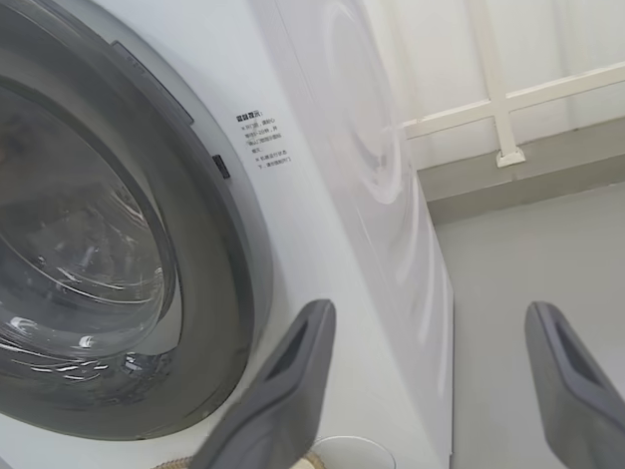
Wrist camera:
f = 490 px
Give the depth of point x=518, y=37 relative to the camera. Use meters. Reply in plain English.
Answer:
Relative to the camera, point x=518, y=37 sits at a depth of 1.217 m.
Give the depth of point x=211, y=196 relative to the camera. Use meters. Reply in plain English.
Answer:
Relative to the camera, point x=211, y=196 sits at a depth of 0.400 m.
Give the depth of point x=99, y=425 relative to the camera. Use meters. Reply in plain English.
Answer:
Relative to the camera, point x=99, y=425 sits at a depth of 0.597 m.
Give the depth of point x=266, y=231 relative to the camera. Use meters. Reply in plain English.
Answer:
Relative to the camera, point x=266, y=231 sits at a depth of 0.475 m.
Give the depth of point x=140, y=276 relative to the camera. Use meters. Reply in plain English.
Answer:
Relative to the camera, point x=140, y=276 sits at a depth of 0.590 m.
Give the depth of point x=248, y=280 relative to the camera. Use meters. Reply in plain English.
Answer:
Relative to the camera, point x=248, y=280 sits at a depth of 0.431 m.
